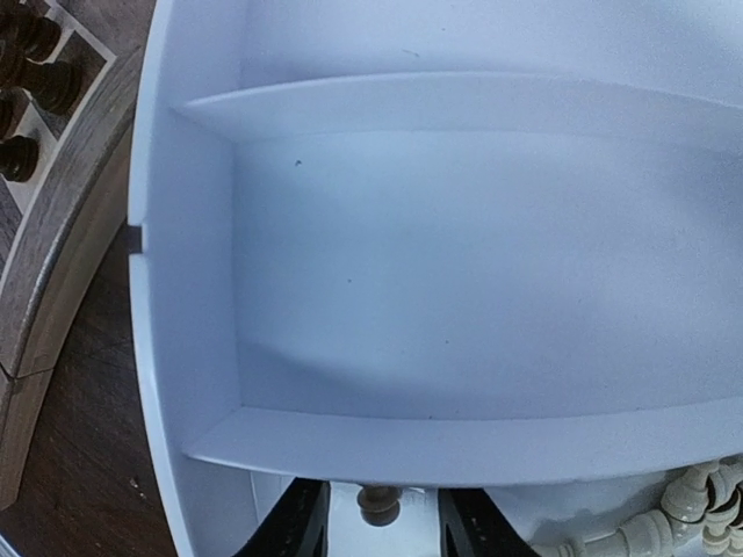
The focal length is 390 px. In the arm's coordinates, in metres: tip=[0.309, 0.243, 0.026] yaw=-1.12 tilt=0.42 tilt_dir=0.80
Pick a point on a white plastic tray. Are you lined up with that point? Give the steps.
White plastic tray: at (442, 255)
Where the gripper would land: (383, 485)
Gap right in the picture ≈ 0.015 m
Gap up in the picture ≈ 0.059 m
Picture right, in the arm's axes = (cos(yaw), sin(yaw)) = (cos(-1.12), sin(-1.12)) = (0.436, -0.900)
Picture up, in the arm's axes = (-sin(yaw), cos(yaw)) = (0.900, 0.436)
Move = gap right · picture right + gap up · picture up = 0.015 · (0.436, -0.900) + 0.059 · (0.900, 0.436) = (0.060, 0.012) m
New position = tip + move = (0.309, 0.243) + (0.060, 0.012) = (0.369, 0.255) m
Length of the move = √(0.060² + 0.012²) = 0.061 m
Lined up (within 0.02 m)? 0.061 ≥ 0.02, so no
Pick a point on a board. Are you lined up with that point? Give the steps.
Board: at (60, 217)
Where the gripper would land: (383, 485)
Gap right in the picture ≈ -0.095 m
Gap up in the picture ≈ 0.074 m
Picture right, in the arm's axes = (cos(yaw), sin(yaw)) = (cos(-1.12), sin(-1.12)) = (0.436, -0.900)
Picture up, in the arm's axes = (-sin(yaw), cos(yaw)) = (0.900, 0.436)
Move = gap right · picture right + gap up · picture up = -0.095 · (0.436, -0.900) + 0.074 · (0.900, 0.436) = (0.025, 0.118) m
New position = tip + move = (0.309, 0.243) + (0.025, 0.118) = (0.334, 0.361) m
Length of the move = √(0.025² + 0.118²) = 0.121 m
Lined up (within 0.02 m)? 0.121 ≥ 0.02, so no
